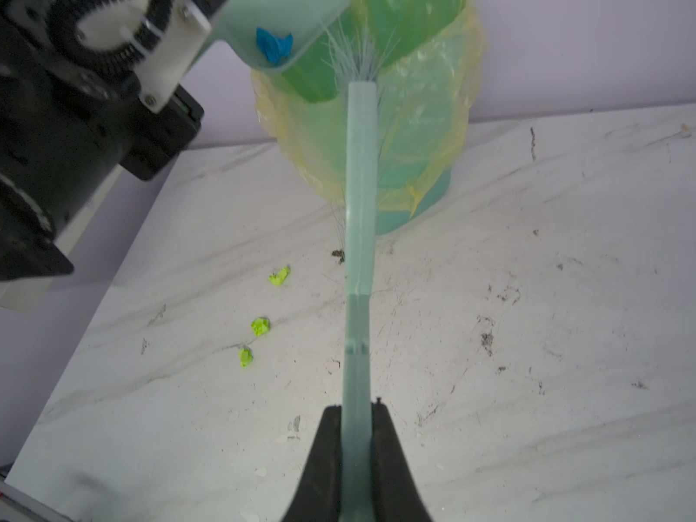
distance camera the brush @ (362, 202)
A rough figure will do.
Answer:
Around 9 centimeters
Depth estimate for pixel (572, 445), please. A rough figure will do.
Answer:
Around 32 centimeters
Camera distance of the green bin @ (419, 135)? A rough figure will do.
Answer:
Around 29 centimeters
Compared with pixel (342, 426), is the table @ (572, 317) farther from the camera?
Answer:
Yes
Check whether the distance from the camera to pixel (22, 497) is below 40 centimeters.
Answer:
No
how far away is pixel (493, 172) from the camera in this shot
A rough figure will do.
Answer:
Around 49 centimeters
